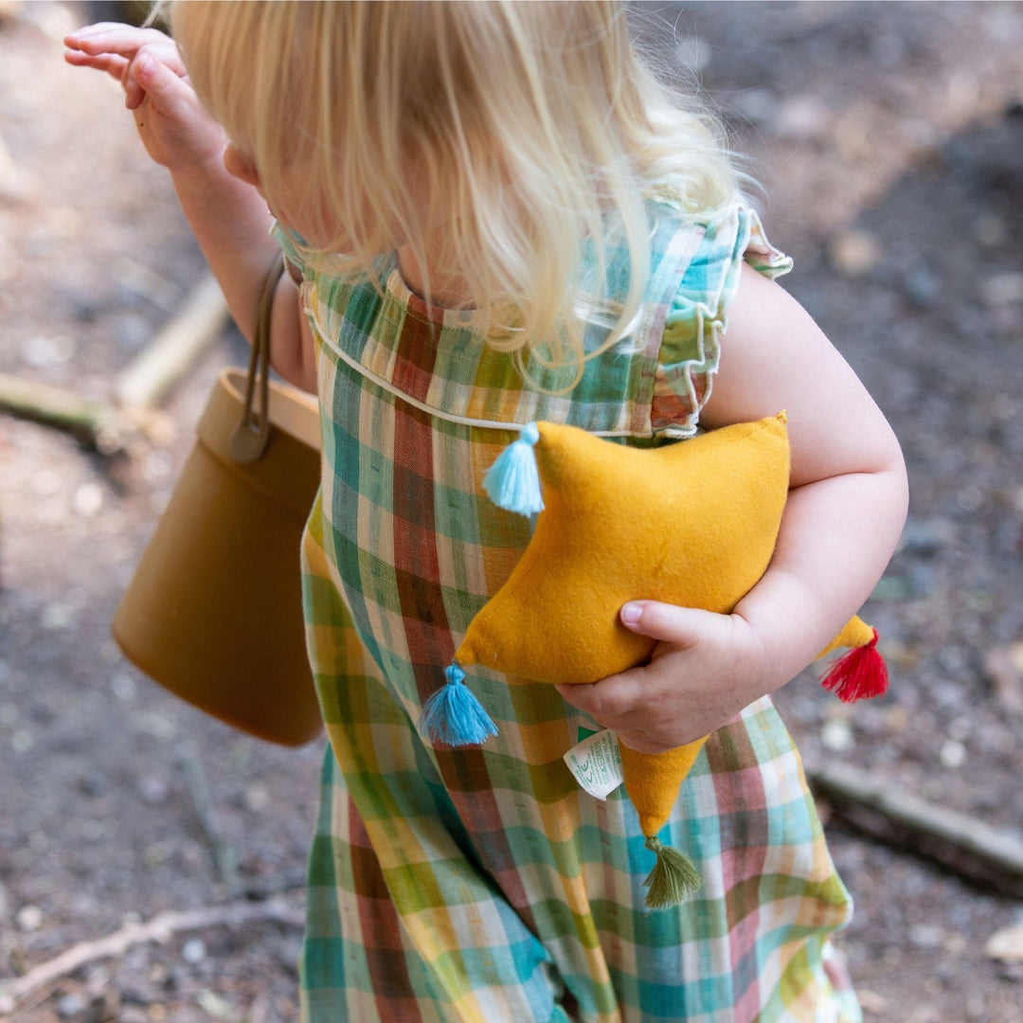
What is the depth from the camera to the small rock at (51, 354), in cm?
229.5
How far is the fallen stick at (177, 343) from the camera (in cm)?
223.6
